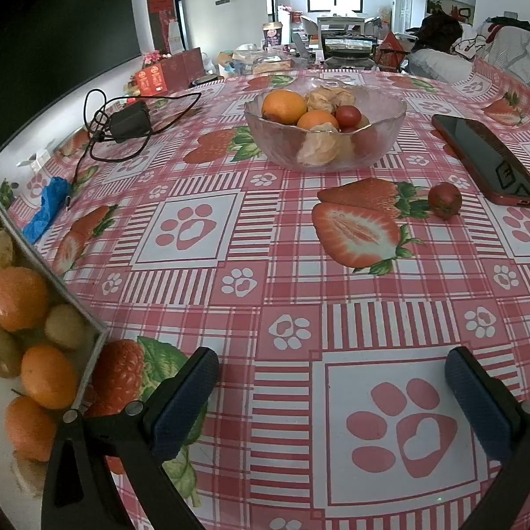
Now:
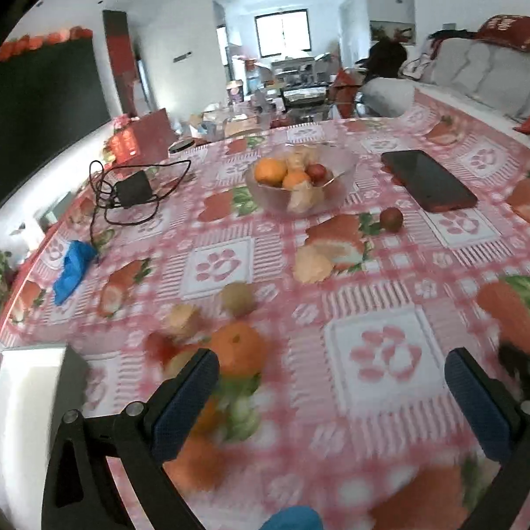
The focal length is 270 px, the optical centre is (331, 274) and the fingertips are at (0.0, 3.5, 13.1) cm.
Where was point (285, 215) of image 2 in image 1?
[294, 166]
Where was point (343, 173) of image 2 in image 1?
[384, 120]
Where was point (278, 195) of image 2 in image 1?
[288, 136]
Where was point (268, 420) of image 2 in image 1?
[206, 487]
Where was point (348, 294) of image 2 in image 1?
[365, 310]
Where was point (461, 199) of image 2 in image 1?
[529, 194]
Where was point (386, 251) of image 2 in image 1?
[431, 247]
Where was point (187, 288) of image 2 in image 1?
[142, 254]
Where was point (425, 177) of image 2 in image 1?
[485, 155]
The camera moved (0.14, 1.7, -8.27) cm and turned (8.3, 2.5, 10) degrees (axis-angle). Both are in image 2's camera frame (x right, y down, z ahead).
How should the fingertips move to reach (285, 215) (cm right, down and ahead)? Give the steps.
Same point in image 1: (294, 166)
Lens distortion: too large to triangulate
Estimated depth ~ 27.2 cm
Right of the camera ~ -4.7 cm
Down from the camera ~ -6.1 cm
Offset = (right, down, depth) - fingertips = (-4.7, -6.1, 27.2) - (0.0, 3.5, 13.1) = (-4.7, -9.6, 14.1) cm
Between the fingers? no
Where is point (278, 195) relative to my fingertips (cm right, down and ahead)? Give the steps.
Same point in image 1: (288, 136)
Lens distortion: too large to triangulate
Estimated depth ~ 24.9 cm
Right of the camera ~ -5.0 cm
Down from the camera ~ -7.6 cm
Offset = (right, down, depth) - fingertips = (-5.0, -7.6, 24.9) - (0.0, 3.5, 13.1) = (-5.0, -11.1, 11.8) cm
Between the fingers? no
